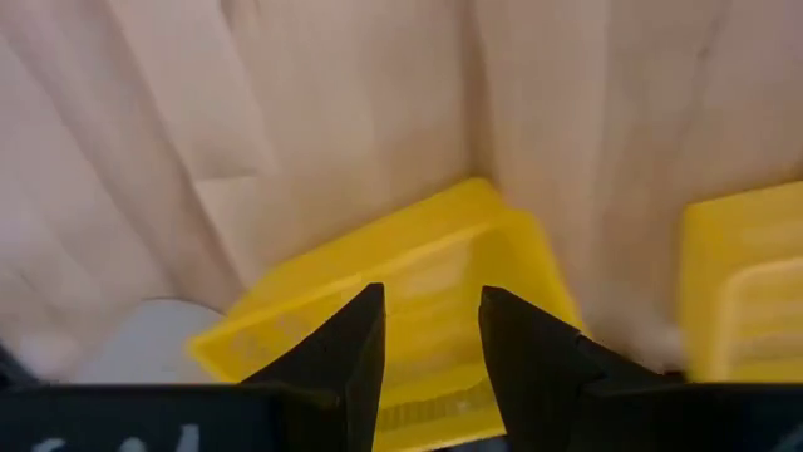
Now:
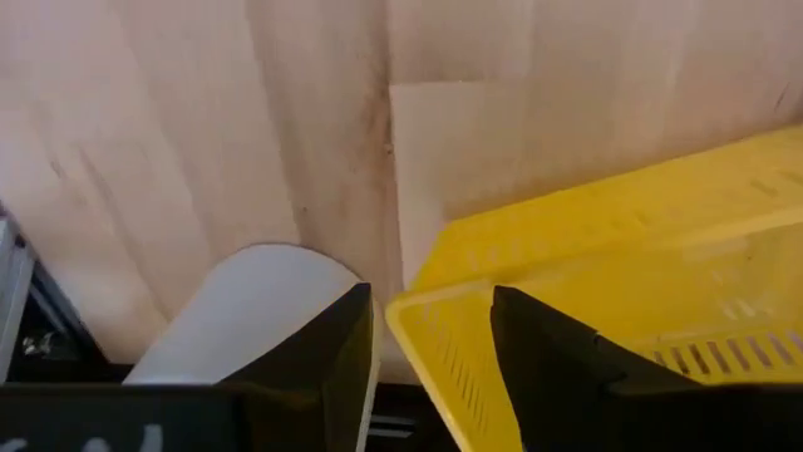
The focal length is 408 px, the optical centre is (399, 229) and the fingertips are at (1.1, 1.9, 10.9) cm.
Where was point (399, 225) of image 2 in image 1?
[237, 274]
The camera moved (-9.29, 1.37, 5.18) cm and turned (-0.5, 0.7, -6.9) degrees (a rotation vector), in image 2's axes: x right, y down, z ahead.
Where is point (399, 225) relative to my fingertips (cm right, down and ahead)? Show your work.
Match in image 1: (237, 274)
Lens distortion: small
With the camera's turn undone = (237, 274) rotated by (0.5, -0.7, 6.9) degrees = (227, 250)
Parallax in x = 227 − 399 = -172 px
Pixels from centre = 227 − 399 = -172 px
Depth = (focal length × move right − pixels from centre × move ahead) ÷ parallax = (408 × (-9.29) − (-172) × 5.18) ÷ (-172) = (-3790.32 − (-890.96)) ÷ (-172) = -2899.36 ÷ (-172) = 16.9 cm
Right of the camera = (x − centre x) × depth ÷ focal length = (399 − 399) × 16.9 ÷ 408 = 0.0 cm
Down from the camera = (y − centre y) × depth ÷ focal length = (225 − 229) × 16.9 ÷ 408 = -0.2 cm
From the fingertips = (right, down, depth) − fingertips = (0.0, -0.2, 16.9) − (1.1, 1.9, 10.9) = (-1.1, -2.1, 6.0) cm
Between the fingers? no
